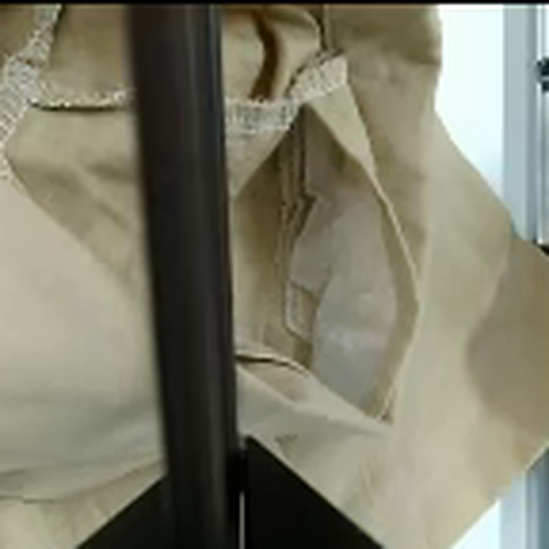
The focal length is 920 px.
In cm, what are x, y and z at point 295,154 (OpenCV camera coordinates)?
(0.5, -3.2, 24.9)

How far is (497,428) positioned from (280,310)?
105mm

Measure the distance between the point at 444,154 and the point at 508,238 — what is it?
4.0cm

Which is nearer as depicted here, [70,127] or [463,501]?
[70,127]

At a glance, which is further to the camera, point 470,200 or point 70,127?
point 470,200

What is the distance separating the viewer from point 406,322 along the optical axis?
8.93 inches

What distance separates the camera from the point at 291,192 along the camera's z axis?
0.25 m

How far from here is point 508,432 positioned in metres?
0.31

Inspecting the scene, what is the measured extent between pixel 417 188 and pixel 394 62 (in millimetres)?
35

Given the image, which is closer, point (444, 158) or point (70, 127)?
point (70, 127)

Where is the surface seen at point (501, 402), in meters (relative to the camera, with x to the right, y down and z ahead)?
(0.076, 0.043, 0.313)

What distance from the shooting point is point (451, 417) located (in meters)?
0.31

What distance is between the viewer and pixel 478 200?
1.046ft

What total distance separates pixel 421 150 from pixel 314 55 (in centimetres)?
3.8

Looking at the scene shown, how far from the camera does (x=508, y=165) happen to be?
0.33m

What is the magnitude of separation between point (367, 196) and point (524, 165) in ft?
0.39

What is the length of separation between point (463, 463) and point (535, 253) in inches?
3.00

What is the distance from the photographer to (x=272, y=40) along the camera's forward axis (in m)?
0.23

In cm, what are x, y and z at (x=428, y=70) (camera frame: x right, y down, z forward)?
(4.1, -5.5, 25.6)

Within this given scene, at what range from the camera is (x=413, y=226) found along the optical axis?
0.795 ft

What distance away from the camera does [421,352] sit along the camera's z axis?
30.3 cm
